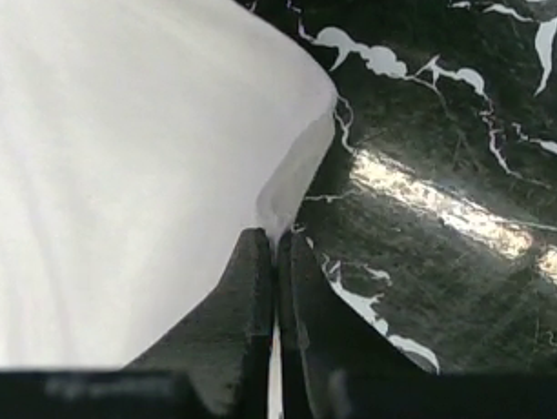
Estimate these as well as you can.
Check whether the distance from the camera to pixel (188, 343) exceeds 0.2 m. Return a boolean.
false
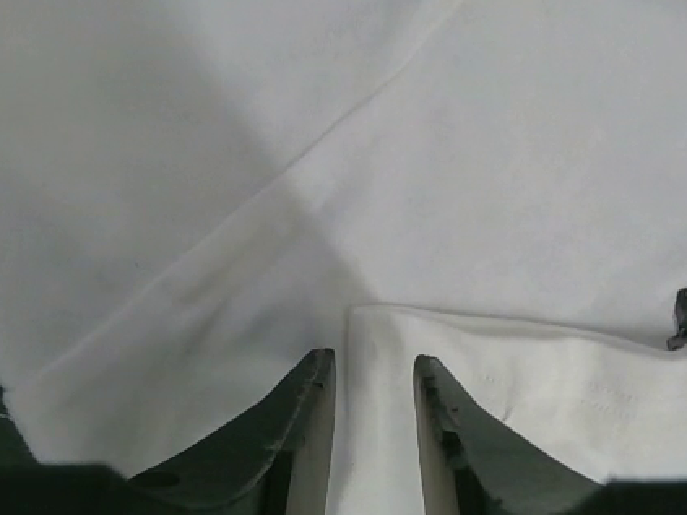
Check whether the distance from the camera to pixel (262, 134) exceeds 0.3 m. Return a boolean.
false
